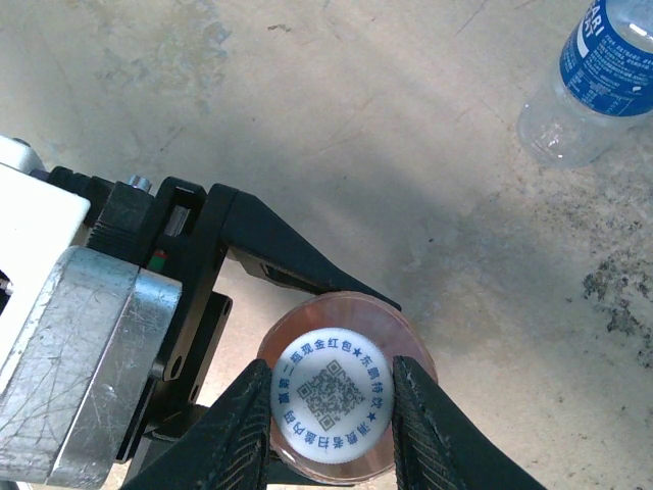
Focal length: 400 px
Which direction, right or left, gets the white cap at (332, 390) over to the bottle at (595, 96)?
Right.
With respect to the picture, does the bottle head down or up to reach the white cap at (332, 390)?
Down.
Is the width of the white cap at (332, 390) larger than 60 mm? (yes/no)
No.
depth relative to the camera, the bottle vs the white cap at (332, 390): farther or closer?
Farther.
